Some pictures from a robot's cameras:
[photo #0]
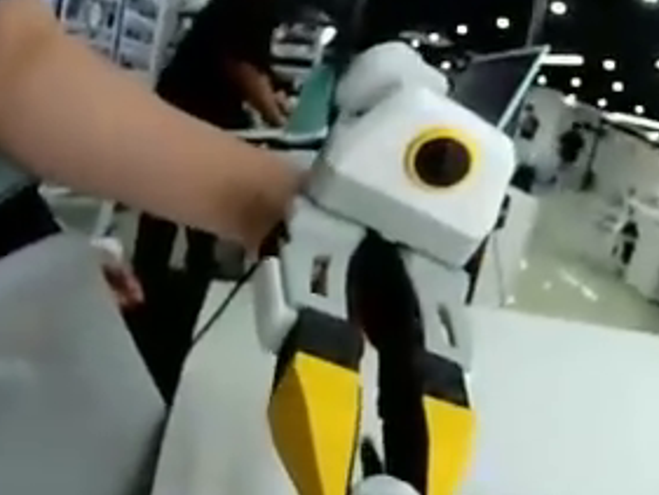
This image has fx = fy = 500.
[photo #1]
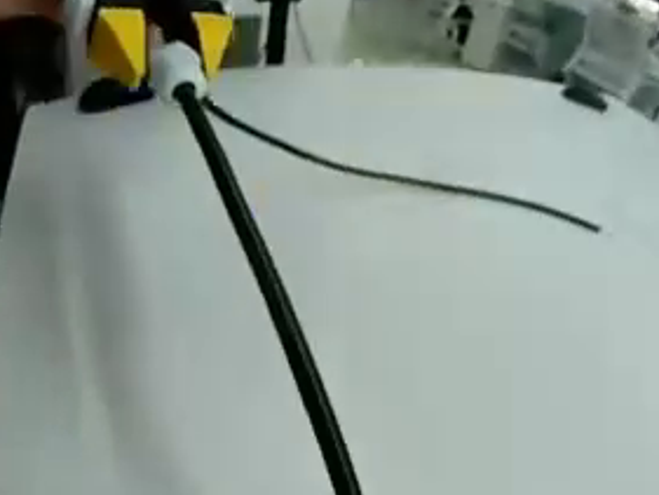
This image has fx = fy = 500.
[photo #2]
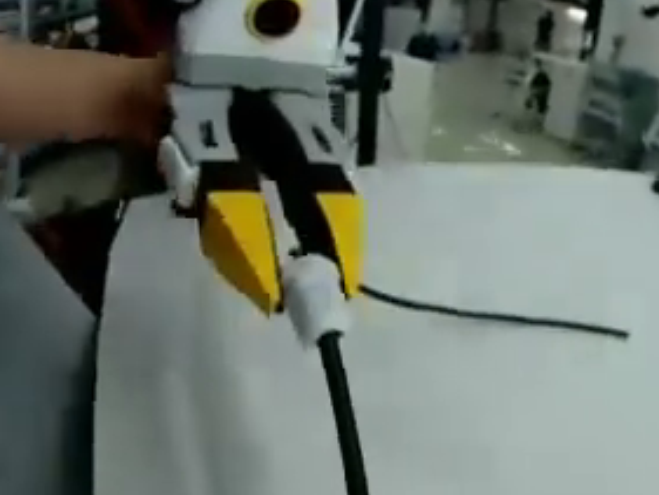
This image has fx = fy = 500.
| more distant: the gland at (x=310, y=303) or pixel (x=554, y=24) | pixel (x=554, y=24) |
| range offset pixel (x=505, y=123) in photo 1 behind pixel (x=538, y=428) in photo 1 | 41.1 cm |
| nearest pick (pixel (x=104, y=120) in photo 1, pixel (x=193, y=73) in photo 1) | pixel (x=193, y=73) in photo 1 |
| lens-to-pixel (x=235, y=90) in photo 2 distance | 23.8 cm |
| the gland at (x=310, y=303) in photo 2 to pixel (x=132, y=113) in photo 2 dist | 20.8 cm |
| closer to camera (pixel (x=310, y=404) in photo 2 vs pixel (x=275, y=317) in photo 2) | pixel (x=310, y=404) in photo 2 |
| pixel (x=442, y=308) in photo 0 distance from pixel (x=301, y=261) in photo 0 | 6.1 cm |
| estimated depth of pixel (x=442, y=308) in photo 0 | 19.8 cm |
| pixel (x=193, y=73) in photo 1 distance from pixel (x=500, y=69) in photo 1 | 410.5 cm |
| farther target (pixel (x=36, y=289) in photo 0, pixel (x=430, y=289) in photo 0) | pixel (x=36, y=289) in photo 0 |
